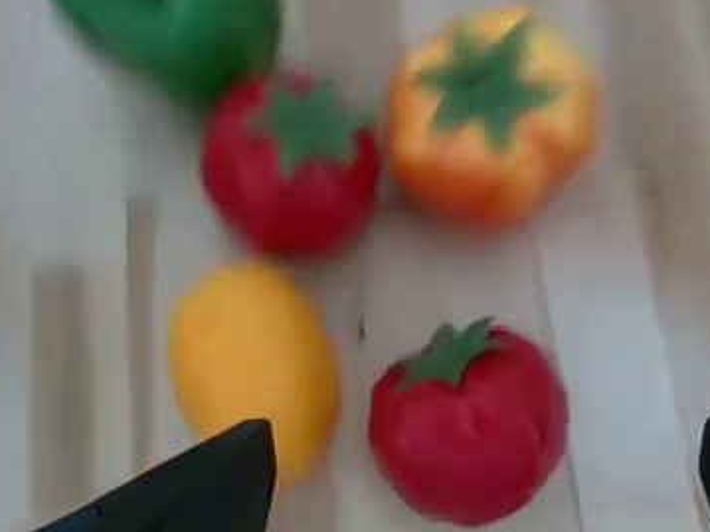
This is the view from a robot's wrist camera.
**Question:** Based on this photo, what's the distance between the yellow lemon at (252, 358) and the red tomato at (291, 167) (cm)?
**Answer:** 6.7 cm

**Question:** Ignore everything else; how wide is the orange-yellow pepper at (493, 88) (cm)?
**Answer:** 7.6 cm

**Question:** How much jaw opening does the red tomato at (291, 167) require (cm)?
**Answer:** 6.4 cm

